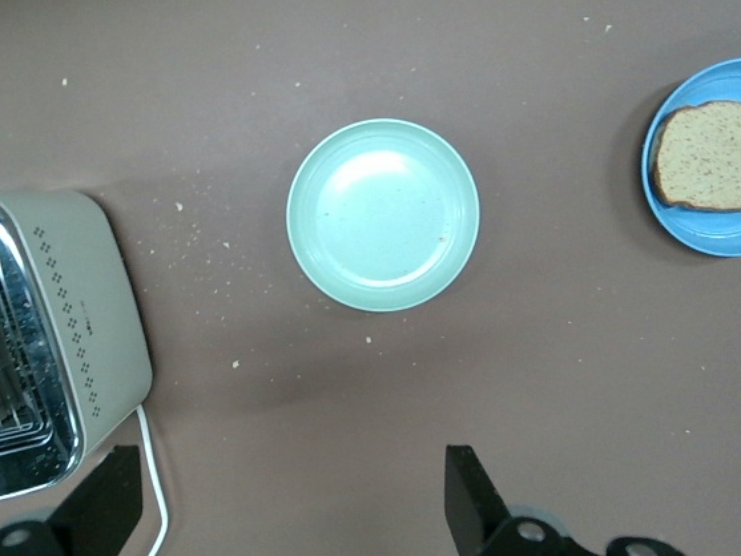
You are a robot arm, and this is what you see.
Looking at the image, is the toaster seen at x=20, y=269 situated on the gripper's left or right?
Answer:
left
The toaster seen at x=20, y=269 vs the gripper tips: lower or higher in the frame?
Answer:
higher
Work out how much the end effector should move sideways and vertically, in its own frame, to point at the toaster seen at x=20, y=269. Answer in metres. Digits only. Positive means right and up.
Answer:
(-0.222, 0.036)
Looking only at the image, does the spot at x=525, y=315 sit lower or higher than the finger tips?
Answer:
higher
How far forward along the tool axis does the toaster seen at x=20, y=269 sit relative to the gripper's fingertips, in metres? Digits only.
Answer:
0.227
